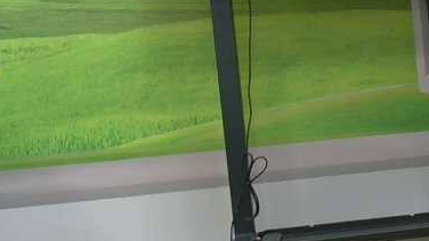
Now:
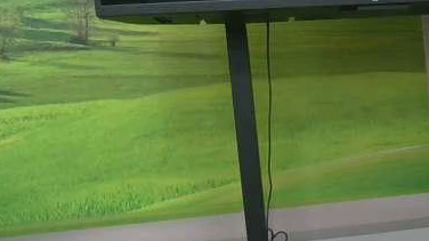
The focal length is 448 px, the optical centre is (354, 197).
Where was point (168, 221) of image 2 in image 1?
[149, 157]
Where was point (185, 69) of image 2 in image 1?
[167, 4]
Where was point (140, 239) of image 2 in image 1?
[122, 176]
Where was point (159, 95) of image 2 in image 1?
[140, 30]
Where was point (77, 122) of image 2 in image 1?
[57, 57]
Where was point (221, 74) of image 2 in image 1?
[203, 10]
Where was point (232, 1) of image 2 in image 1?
out of view
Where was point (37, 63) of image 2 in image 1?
out of view
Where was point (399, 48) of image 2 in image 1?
out of view
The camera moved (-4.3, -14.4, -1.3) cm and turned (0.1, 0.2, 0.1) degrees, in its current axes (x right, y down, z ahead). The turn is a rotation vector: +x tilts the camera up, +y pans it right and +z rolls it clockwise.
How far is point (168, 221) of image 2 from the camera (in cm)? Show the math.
Match in image 1: (149, 157)
Lens distortion: small
Corrected for the turn = (149, 157) rotated by (-0.1, -0.2, -0.1) degrees = (147, 158)
Shift in y = 158 − 221 = -63 px
Pixels from centre = 158 − 197 = -39 px
Depth = (focal length × move down − pixels from centre × move ahead) ÷ shift = (448 × (-14.4) − (-39) × (-1.3)) ÷ (-63) = (-6451.2 − 50.7) ÷ (-63) = -6501.9 ÷ (-63) = 103.2 cm
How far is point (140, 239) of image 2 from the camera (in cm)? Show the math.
Match in image 1: (122, 176)
Lens distortion: small
Corrected for the turn = (122, 176) rotated by (-0.1, -0.2, -0.1) degrees = (120, 177)
Shift in y = 177 − 239 = -62 px
Pixels from centre = 177 − 197 = -20 px
Depth = (focal length × move down − pixels from centre × move ahead) ÷ shift = (448 × (-14.4) − (-20) × (-1.3)) ÷ (-62) = (-6451.2 − 26) ÷ (-62) = -6477.2 ÷ (-62) = 104.5 cm
